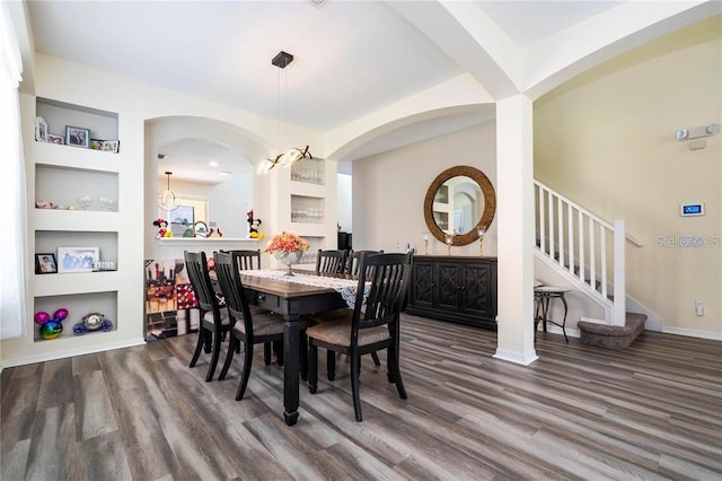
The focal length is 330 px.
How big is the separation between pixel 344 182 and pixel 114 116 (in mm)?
5774

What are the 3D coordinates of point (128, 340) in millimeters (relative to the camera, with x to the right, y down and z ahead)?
(-2438, 1045, 3438)

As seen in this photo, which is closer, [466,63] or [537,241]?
[466,63]

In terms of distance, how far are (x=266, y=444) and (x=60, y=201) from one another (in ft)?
11.2

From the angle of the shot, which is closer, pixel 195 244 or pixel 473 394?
pixel 473 394

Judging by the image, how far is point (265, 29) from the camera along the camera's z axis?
2713 mm

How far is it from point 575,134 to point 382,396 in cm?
427

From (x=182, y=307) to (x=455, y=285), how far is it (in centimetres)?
339

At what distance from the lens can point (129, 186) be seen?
11.4ft

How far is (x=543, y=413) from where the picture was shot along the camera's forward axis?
6.64ft

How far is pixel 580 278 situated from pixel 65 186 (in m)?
5.65

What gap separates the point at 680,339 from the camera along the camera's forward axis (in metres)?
3.51

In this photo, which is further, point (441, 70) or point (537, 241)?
point (537, 241)

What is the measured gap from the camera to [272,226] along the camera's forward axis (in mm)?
4805

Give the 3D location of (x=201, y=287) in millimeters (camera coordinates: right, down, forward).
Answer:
(-1331, 390, 2738)

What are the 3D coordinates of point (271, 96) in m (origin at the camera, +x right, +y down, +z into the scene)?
(-1.08, -1.73, 3.95)

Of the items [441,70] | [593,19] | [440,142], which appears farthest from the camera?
[440,142]

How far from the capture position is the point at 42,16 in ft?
8.37

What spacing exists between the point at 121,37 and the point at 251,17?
1.23 metres

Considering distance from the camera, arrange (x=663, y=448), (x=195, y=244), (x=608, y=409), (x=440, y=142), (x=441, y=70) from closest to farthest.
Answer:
(x=663, y=448), (x=608, y=409), (x=441, y=70), (x=195, y=244), (x=440, y=142)

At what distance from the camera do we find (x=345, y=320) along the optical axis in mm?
2438

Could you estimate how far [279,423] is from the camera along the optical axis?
6.33ft

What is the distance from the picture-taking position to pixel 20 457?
162 centimetres
